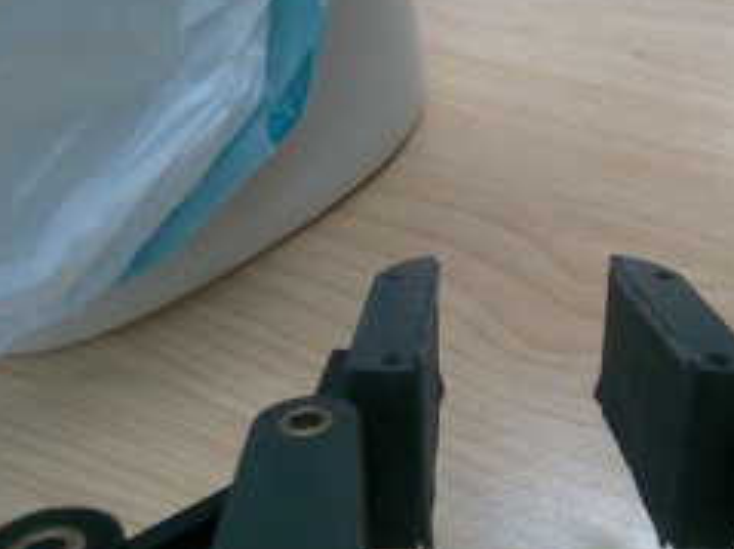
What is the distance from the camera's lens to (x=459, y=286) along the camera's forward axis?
0.187 metres

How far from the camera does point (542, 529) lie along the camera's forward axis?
0.453 ft

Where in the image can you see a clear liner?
(16, 108)

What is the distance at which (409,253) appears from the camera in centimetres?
19.9

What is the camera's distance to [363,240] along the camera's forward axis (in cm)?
20.7

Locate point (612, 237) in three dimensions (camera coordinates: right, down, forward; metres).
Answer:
(0.071, -0.011, 0.185)

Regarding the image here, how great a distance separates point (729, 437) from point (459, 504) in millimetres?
85

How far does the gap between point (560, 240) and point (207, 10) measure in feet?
0.359

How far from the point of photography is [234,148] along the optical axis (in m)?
0.152

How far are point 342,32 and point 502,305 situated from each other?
0.085 m

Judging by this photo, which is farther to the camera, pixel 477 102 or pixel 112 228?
pixel 477 102

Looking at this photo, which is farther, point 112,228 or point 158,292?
point 158,292

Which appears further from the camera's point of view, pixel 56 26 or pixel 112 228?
pixel 112 228

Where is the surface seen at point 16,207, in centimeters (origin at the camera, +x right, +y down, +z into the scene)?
(-6.8, -1.3, 14.3)

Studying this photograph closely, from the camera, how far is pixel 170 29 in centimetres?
13.7

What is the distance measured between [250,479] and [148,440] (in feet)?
0.408

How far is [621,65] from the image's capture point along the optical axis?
0.235 meters

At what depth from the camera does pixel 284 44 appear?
14.6 centimetres
